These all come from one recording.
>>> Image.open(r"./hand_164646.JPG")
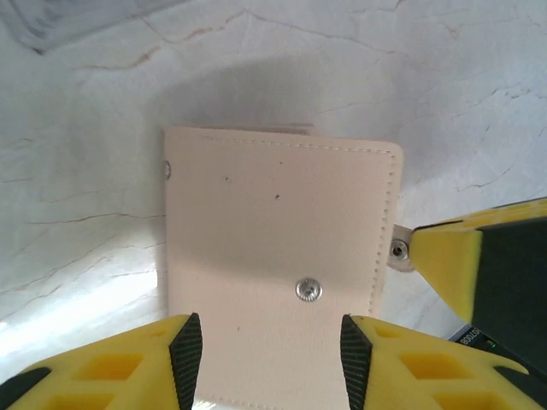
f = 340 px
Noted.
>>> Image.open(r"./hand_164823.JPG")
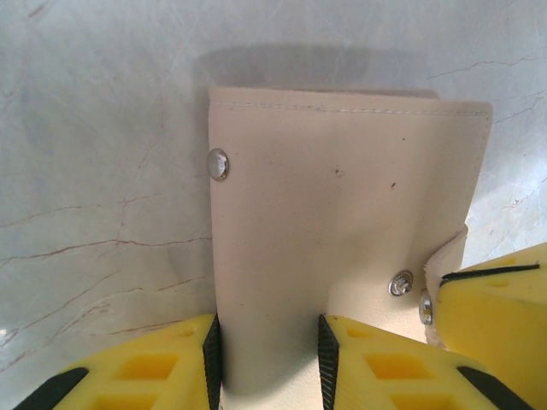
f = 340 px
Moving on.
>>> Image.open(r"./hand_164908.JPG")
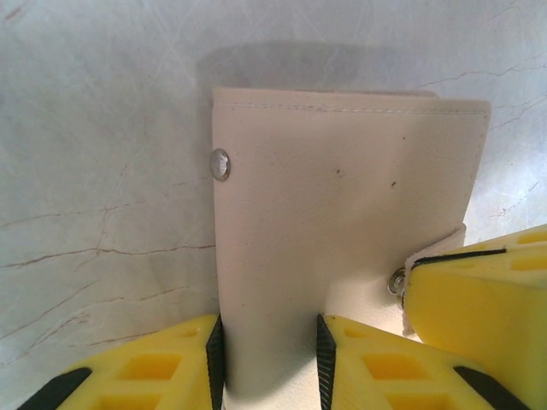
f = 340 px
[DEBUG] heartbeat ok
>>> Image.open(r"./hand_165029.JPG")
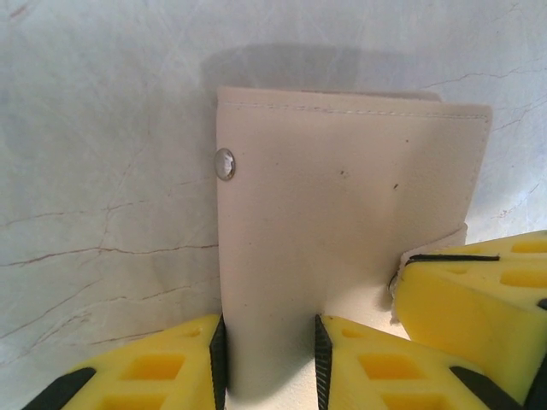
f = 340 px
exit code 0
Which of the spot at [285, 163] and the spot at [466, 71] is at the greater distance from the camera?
spot at [466, 71]
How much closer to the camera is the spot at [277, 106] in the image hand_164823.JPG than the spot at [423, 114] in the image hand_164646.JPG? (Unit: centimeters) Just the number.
13.8
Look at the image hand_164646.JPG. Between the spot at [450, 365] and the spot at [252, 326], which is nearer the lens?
spot at [450, 365]
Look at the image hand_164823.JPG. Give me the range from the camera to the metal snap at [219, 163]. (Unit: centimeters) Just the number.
7.0
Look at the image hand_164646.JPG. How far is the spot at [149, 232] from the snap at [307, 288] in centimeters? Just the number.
6.4
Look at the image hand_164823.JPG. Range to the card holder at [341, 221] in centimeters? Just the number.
7.8
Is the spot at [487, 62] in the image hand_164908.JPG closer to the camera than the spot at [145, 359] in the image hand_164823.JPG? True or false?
false
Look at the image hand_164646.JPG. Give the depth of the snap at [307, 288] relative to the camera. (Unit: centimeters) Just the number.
12.1
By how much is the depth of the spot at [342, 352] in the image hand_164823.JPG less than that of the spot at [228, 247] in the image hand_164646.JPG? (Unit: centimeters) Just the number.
5.4
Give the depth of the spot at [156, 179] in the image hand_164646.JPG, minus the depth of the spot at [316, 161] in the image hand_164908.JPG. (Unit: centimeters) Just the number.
5.8
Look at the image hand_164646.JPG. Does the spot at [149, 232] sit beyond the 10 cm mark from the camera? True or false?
true
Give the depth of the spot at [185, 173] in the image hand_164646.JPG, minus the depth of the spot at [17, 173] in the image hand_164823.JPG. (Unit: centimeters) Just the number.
5.8
